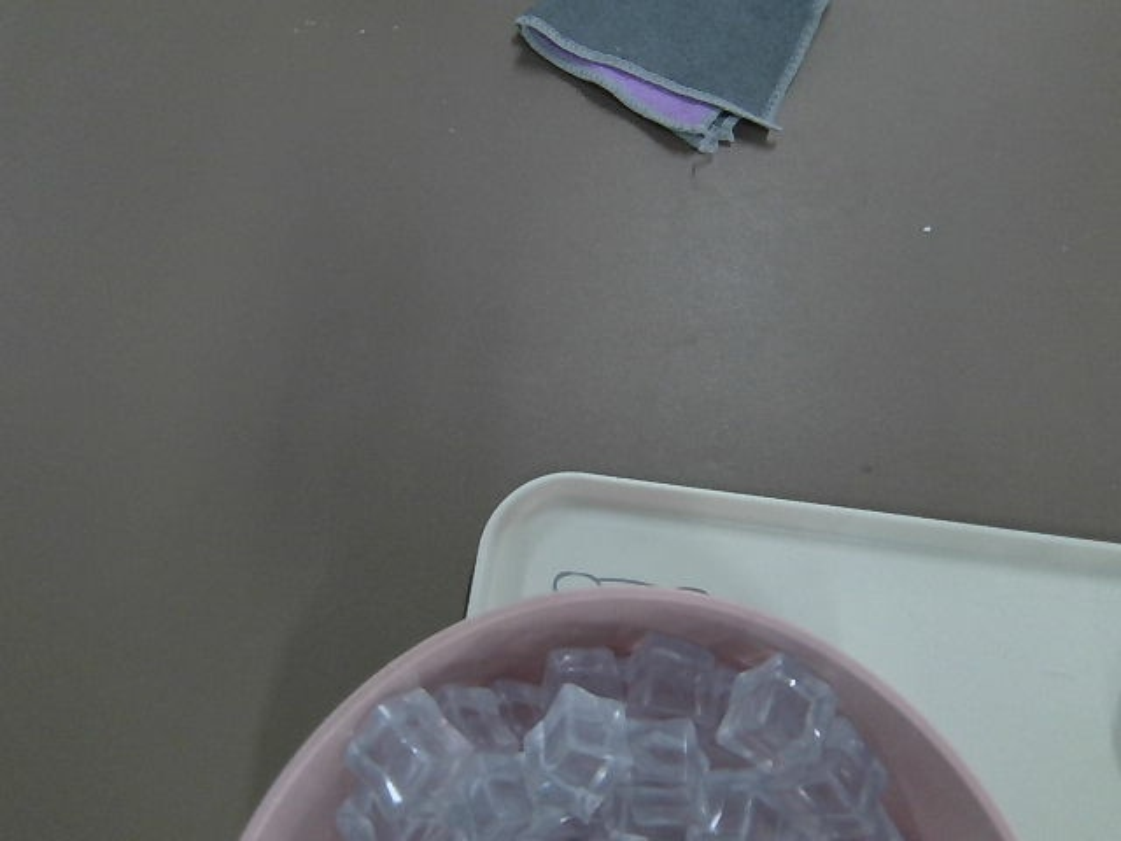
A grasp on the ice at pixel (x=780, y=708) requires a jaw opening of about 2.6 centimeters.
